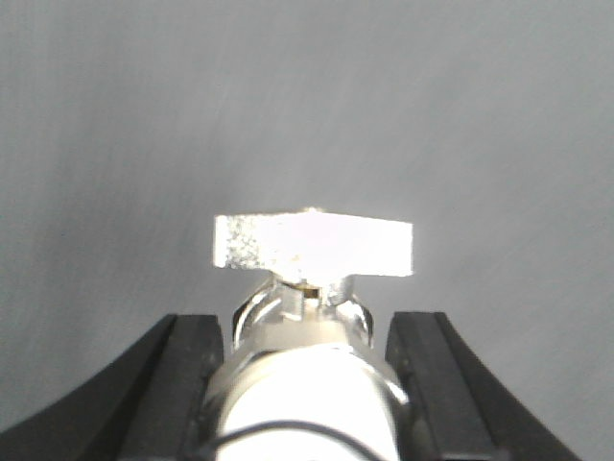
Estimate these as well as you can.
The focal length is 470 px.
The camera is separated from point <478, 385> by 0.09 metres.
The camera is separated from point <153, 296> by 0.28 metres.
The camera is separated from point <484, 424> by 0.08 metres.
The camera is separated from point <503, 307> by 0.29 metres.
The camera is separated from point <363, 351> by 0.10 metres.
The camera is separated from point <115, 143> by 0.29 metres.
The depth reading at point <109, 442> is 0.07 metres.
